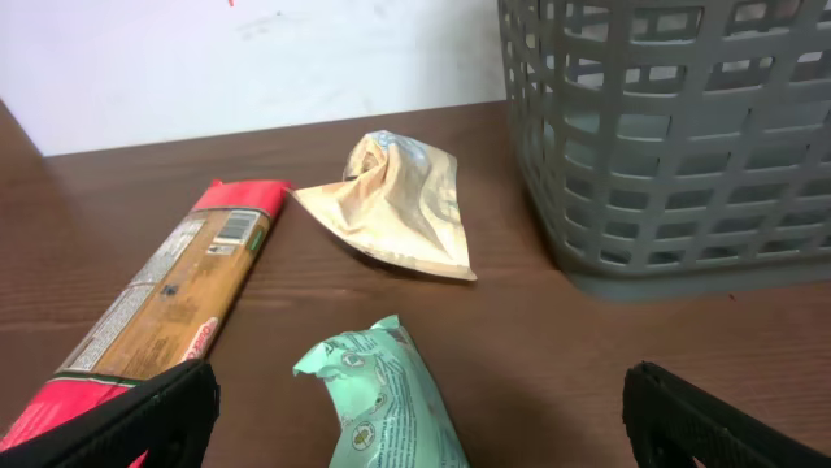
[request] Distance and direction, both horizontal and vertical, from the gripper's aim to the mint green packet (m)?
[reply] To face the mint green packet head-on, the hand should translate 0.010 m to the left and 0.096 m down.
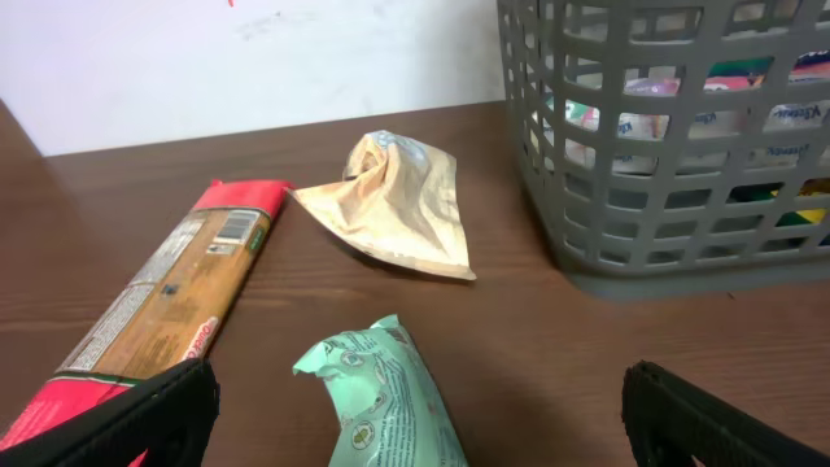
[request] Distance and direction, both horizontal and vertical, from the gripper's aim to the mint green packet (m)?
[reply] To face the mint green packet head-on, the hand should translate 0.010 m to the left and 0.096 m down.
